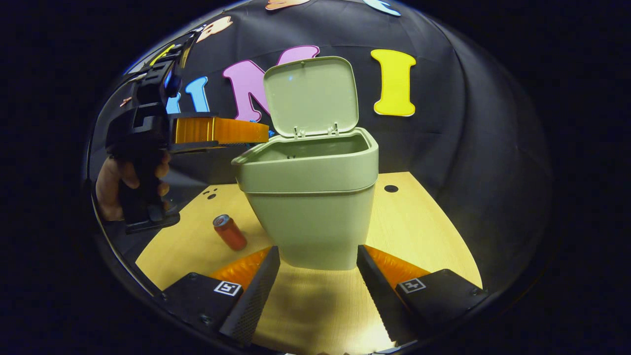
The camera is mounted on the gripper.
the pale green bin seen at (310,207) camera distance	196 mm
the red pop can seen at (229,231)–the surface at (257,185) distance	251 mm
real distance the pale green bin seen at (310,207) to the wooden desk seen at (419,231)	324 mm
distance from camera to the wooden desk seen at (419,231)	329 mm
